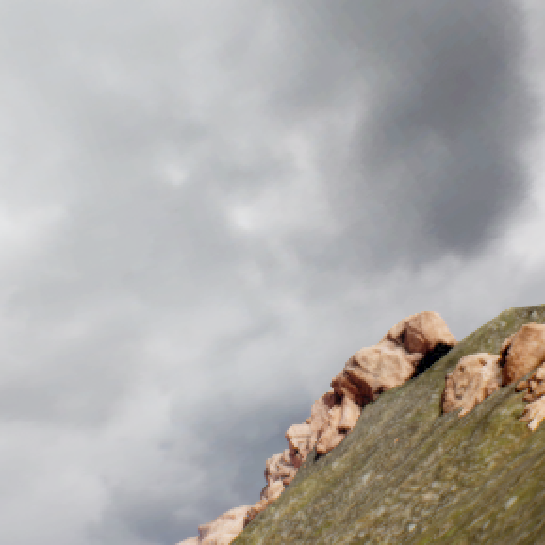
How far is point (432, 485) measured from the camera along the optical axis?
5207 centimetres

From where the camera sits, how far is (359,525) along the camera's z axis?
55.7m

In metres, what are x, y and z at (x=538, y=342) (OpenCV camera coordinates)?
(30.52, 8.00, 66.60)

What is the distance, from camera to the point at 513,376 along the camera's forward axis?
6684 centimetres

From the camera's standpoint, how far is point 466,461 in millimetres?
51646

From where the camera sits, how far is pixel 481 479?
4504cm

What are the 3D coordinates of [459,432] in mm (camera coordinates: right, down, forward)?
(19830, 16828, 62133)

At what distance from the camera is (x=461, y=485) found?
4705cm

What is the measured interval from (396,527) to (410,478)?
11912 millimetres

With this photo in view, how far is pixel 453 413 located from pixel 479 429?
19.7 m

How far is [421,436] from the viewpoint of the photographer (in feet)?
251

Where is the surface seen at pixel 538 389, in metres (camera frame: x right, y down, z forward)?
(24.85, 10.88, 54.31)

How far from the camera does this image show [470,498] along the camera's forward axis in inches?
1550

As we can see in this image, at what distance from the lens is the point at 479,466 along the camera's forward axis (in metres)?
48.7
